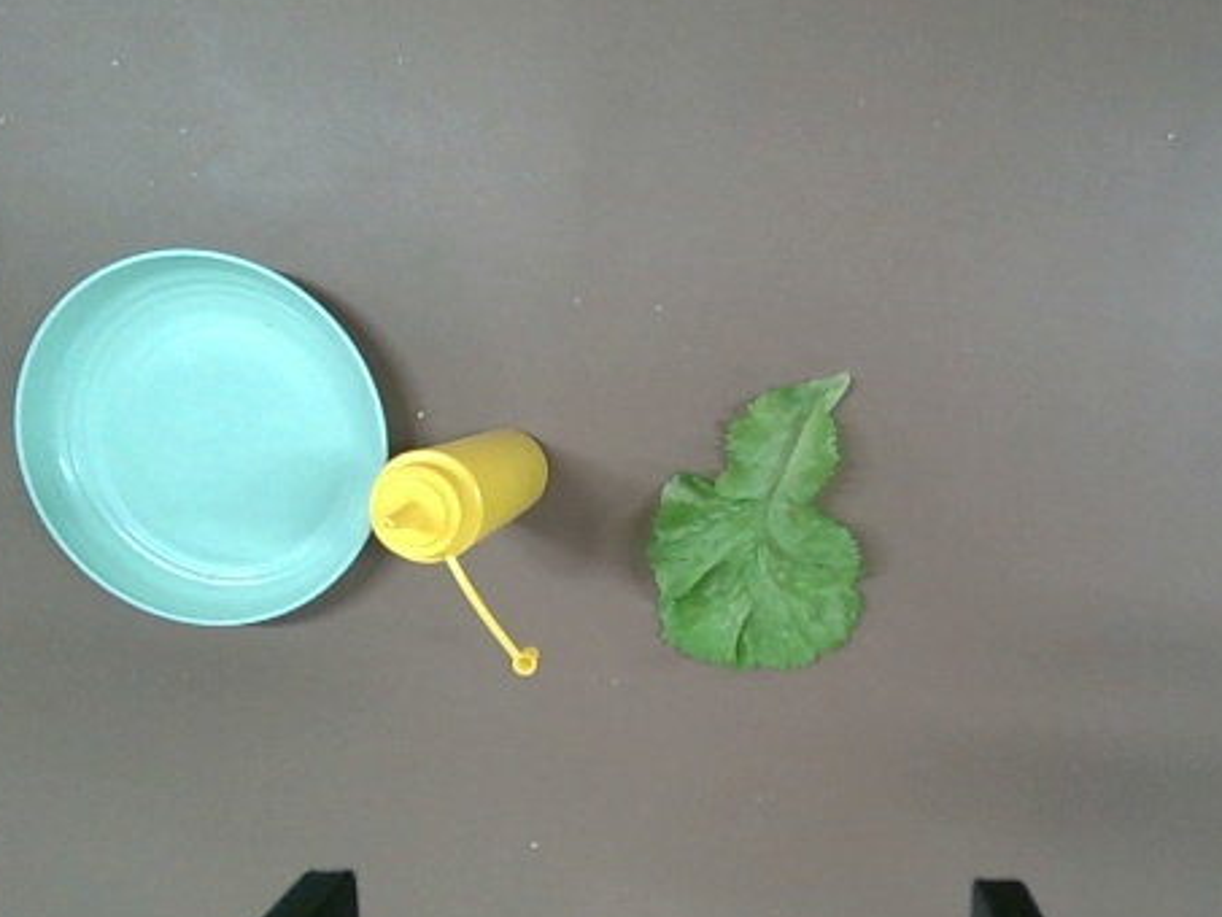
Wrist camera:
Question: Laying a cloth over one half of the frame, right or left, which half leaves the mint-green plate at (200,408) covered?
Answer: Left

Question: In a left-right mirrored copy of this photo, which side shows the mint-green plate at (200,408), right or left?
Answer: Right

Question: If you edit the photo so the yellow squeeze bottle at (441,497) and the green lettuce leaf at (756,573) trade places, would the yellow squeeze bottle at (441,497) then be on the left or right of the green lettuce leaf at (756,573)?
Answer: Right

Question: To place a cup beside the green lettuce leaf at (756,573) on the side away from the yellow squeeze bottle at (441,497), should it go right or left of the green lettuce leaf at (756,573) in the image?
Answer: Right

